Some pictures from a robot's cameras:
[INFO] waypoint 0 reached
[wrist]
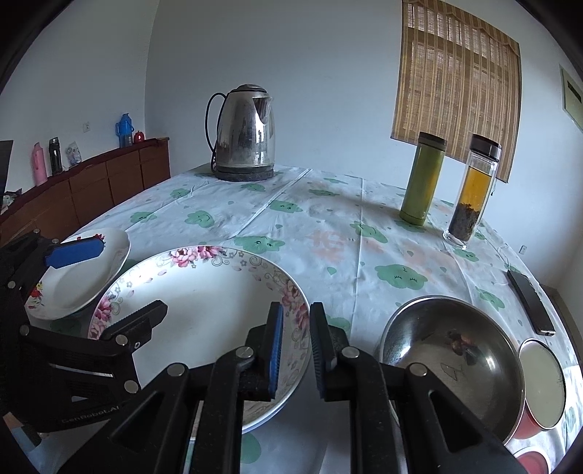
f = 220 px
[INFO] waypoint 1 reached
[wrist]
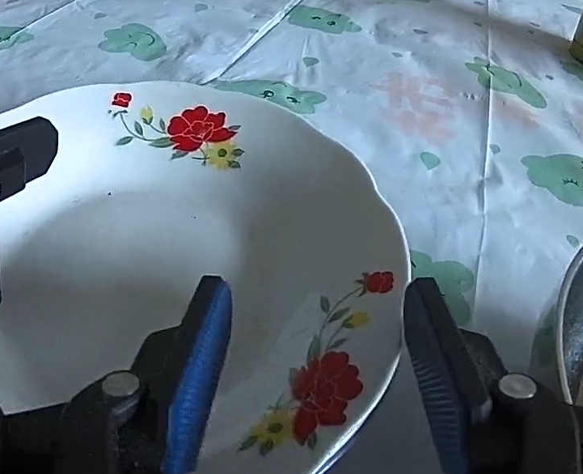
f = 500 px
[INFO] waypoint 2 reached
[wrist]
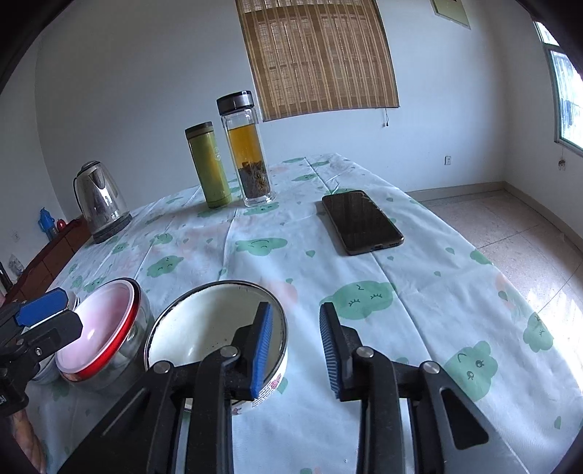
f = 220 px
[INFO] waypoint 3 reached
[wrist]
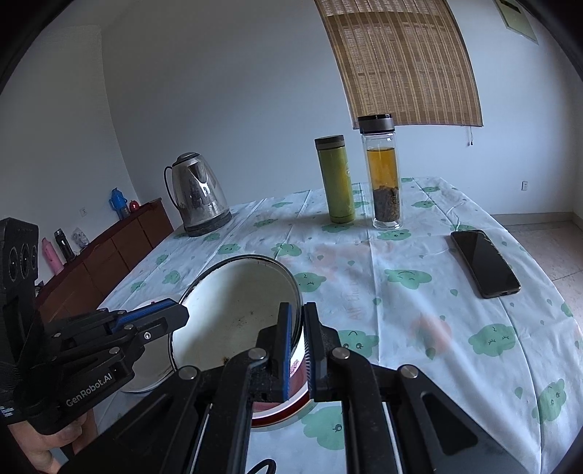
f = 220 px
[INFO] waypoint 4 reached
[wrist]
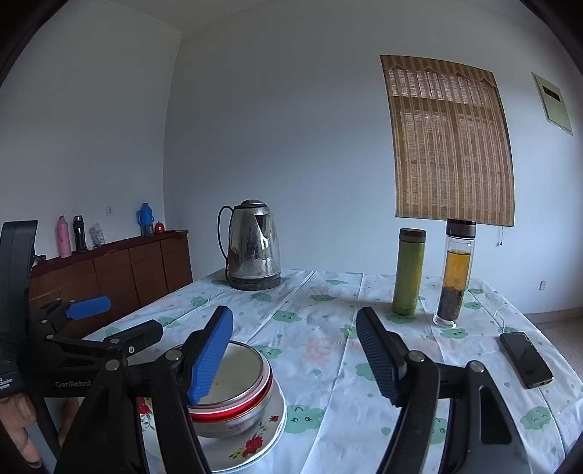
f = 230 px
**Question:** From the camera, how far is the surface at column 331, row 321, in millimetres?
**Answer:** Approx. 425 millimeters.

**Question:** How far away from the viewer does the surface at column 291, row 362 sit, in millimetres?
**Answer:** Approx. 307 millimeters.

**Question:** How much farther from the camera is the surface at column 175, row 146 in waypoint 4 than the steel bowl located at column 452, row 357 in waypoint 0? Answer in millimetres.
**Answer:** 2206 millimeters.

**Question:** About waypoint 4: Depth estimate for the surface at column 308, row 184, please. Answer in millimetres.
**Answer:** Approx. 1833 millimeters.

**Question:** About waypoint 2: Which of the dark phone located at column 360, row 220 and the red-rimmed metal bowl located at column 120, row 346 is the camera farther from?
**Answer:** The dark phone.

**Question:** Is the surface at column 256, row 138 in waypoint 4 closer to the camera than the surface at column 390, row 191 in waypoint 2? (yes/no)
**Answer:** No.

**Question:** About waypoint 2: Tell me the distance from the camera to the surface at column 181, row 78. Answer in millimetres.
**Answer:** Approx. 1178 millimeters.

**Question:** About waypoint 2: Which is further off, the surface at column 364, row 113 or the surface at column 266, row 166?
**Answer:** The surface at column 364, row 113.

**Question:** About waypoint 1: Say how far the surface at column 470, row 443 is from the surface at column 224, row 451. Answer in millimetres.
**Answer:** Approx. 69 millimeters.

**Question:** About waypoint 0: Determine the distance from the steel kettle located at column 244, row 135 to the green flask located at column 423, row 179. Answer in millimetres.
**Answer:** Approx. 408 millimeters.

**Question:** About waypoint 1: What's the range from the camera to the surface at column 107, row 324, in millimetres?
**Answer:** Approx. 154 millimeters.

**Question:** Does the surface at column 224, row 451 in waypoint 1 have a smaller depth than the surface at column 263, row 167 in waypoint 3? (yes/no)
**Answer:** Yes.

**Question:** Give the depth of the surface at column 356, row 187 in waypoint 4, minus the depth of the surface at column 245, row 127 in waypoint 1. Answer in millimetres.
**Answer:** 1511 millimeters.

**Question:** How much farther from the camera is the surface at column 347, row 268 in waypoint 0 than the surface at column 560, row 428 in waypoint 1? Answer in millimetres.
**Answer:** 194 millimeters.

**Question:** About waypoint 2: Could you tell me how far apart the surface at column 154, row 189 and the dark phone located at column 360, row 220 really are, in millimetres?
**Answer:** Approx. 1958 millimeters.

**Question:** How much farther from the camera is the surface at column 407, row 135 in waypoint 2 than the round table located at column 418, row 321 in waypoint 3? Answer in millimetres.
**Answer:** 1401 millimeters.

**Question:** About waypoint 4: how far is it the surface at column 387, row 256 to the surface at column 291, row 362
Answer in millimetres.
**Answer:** Approx. 1587 millimeters.

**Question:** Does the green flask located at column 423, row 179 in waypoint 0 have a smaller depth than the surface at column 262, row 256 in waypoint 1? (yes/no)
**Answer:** No.

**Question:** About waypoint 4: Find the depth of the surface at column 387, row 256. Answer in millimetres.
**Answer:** Approx. 1692 millimeters.

